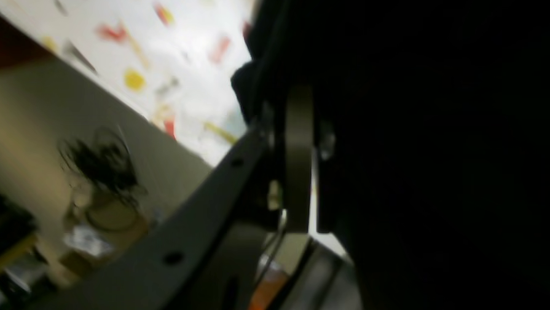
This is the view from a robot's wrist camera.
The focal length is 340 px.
Say the depth of the spot at pixel x=178, y=127. [metres]

0.184 m

I'd like to know the distance between the spot at pixel x=217, y=178 and the spot at pixel x=96, y=8. [metres]

0.144 m

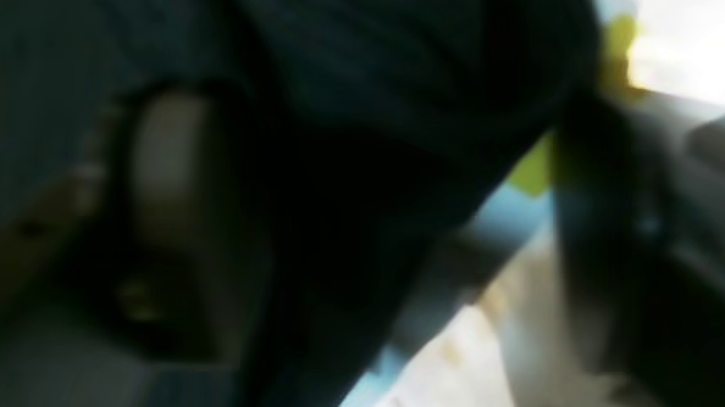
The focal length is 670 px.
Say the depth of the spot at pixel x=498, y=146. [metres]

0.100 m

I'd like to know the distance between the spot at pixel x=491, y=282 and the spot at pixel x=532, y=301. [metres]

0.008 m

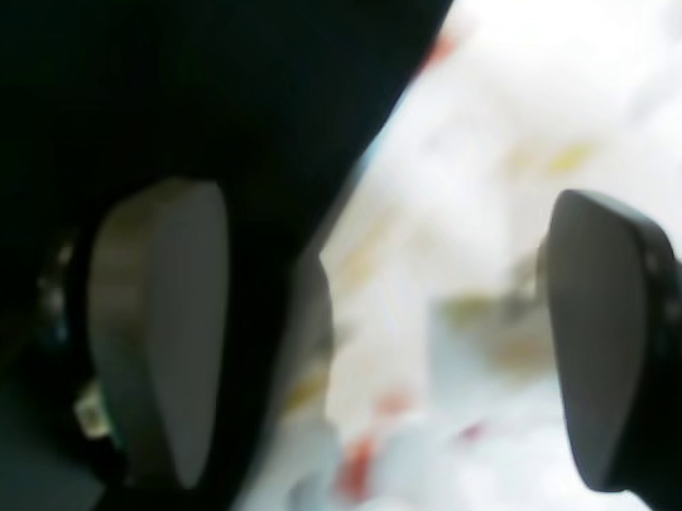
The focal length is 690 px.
Say the depth of the spot at pixel x=514, y=468. [metres]

0.158 m

I'd like to know the distance between the spot at pixel x=523, y=104 and the spot at pixel x=360, y=145. [metres]

0.036 m

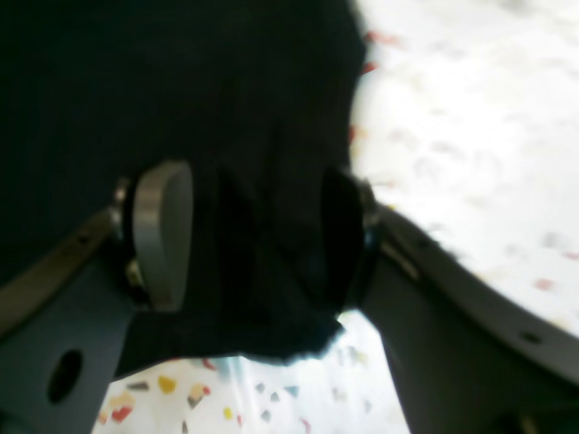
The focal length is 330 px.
Say the depth of the spot at pixel x=217, y=302. [metres]

0.187 m

I'd like to know the distance between the spot at pixel x=259, y=295 and the spot at pixel x=217, y=302. [metres]

0.025 m

